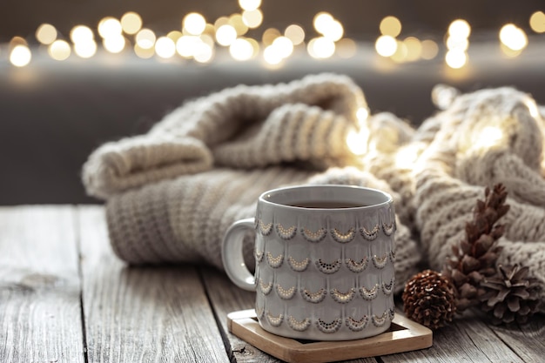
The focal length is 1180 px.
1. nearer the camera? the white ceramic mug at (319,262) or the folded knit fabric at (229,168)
the white ceramic mug
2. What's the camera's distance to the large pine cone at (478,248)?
about 840 mm
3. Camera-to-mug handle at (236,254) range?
about 841 mm
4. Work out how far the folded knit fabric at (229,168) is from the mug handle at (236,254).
about 240 mm
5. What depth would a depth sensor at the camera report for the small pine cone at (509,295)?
about 826 mm
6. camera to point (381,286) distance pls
about 780 mm
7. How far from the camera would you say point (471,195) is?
about 885 mm
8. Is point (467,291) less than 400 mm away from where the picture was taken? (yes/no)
no
